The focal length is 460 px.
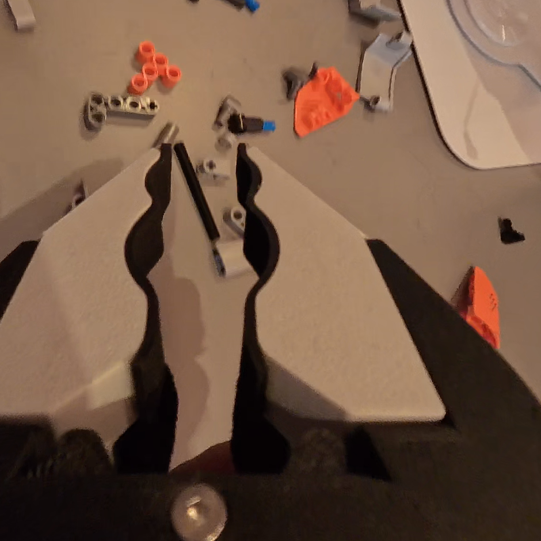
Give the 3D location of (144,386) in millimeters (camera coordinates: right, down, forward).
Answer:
(-20, 17, 74)

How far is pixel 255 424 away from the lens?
0.206 m

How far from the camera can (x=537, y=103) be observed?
0.345 metres

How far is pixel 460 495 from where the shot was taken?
0.064 metres

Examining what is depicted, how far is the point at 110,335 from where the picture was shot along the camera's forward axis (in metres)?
0.073

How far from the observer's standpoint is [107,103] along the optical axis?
0.588ft

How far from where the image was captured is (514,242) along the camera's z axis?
0.305 meters

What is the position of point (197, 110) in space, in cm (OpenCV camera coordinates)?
(-3.6, -7.7, 21.0)

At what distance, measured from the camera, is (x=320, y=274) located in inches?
3.53

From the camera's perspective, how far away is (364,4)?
26.2cm

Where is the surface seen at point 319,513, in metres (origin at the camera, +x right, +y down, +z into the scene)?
(0.004, 0.025, 0.056)

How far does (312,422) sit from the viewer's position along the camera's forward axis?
0.241 feet
